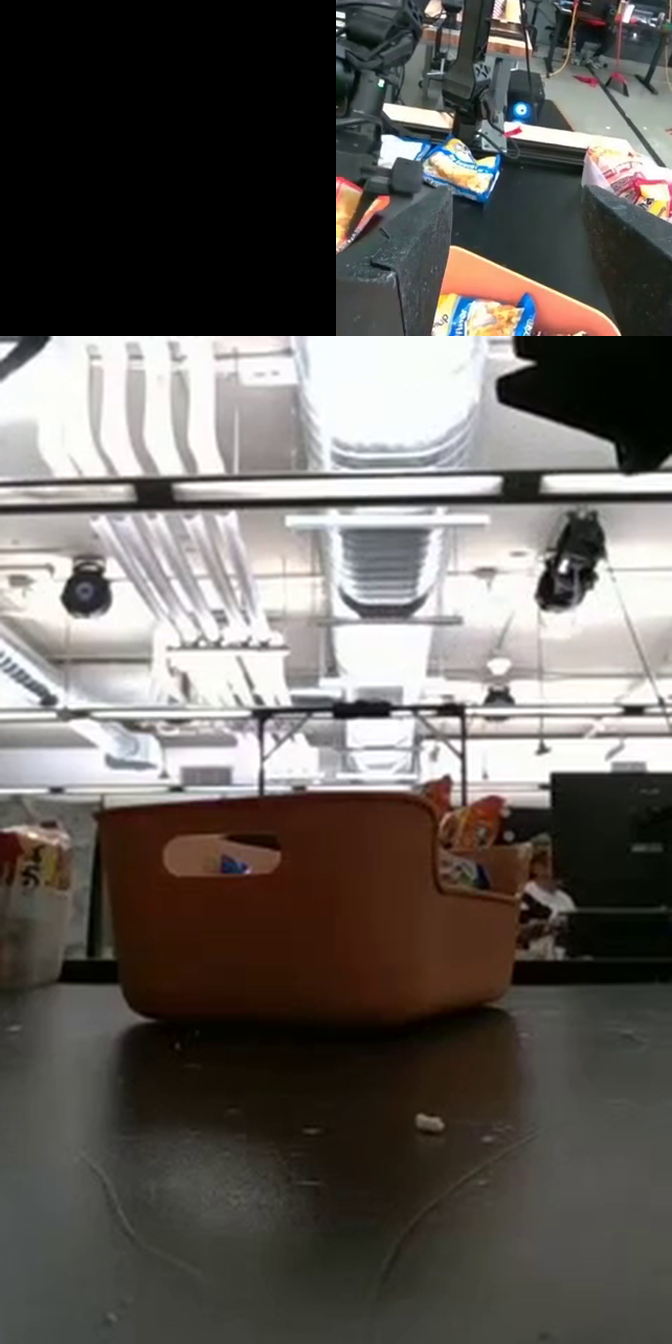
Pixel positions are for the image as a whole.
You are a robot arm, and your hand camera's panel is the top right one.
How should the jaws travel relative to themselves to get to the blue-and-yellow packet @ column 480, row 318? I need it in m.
0.023 to the left, 0.213 down, 0.151 forward
